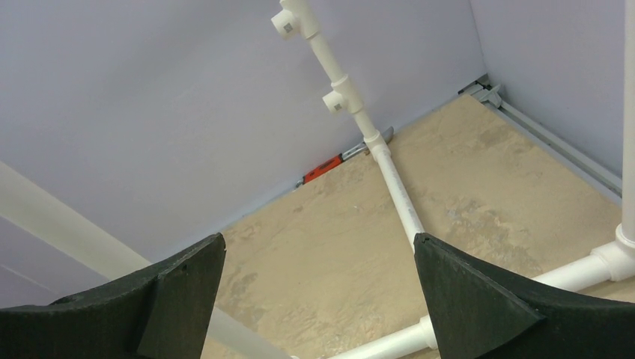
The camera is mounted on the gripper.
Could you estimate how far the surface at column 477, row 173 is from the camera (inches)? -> Around 19.1 in
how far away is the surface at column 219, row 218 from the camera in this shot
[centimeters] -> Around 78.7 cm
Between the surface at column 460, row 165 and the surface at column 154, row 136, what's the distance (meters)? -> Around 0.577 m
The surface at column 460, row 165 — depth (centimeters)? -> Around 51.4 cm
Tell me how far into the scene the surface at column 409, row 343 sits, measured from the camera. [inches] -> Around 13.7 in
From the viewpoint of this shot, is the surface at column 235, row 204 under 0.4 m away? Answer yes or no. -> No
